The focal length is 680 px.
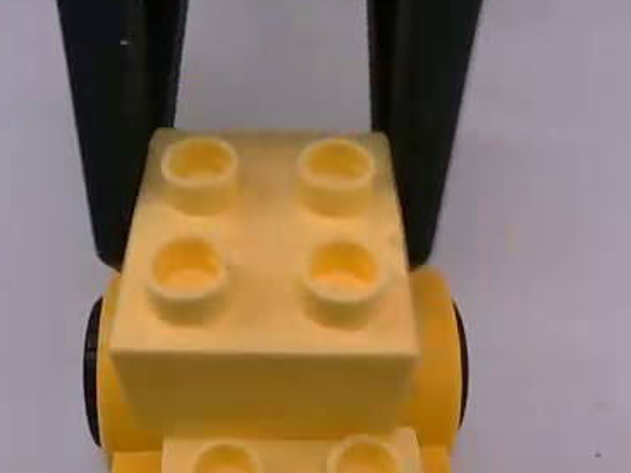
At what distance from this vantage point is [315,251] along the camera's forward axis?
0.255ft

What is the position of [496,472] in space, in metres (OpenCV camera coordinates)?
(0.034, 0.044, 0.124)

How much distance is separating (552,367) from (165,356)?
0.321ft

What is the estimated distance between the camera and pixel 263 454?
3.09 inches

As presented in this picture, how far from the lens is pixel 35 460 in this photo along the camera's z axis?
116 millimetres

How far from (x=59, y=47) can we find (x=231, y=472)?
16.8 centimetres

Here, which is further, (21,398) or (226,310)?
(21,398)

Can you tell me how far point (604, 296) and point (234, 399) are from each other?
0.111 m

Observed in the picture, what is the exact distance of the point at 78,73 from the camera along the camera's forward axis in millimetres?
81

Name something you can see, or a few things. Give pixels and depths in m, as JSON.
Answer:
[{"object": "yellow brick", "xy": [265, 379], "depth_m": 0.074}]

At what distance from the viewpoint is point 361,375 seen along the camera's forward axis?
0.074 metres

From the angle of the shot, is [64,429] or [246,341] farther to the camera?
[64,429]

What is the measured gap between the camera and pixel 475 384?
0.137 m

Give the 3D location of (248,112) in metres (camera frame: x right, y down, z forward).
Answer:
(-0.019, -0.034, 0.192)

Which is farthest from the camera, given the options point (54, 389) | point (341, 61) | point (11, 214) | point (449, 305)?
point (341, 61)

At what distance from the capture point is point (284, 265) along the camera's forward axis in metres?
0.079

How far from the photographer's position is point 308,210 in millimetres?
84

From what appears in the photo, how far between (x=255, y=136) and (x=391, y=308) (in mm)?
32
